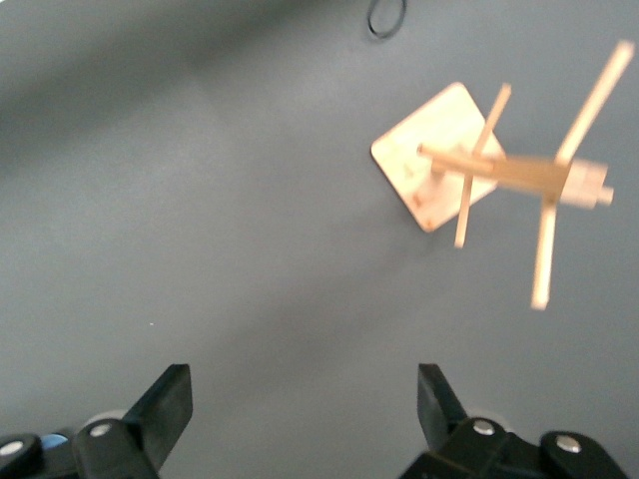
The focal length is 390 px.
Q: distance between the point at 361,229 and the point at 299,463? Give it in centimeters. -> Just about 45.5cm.
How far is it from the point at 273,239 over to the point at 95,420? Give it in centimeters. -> 47.0cm or so.
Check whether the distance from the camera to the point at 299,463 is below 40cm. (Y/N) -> N
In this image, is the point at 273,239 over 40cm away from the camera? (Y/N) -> Y
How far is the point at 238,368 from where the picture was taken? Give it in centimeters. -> I'd estimate 66.2cm.
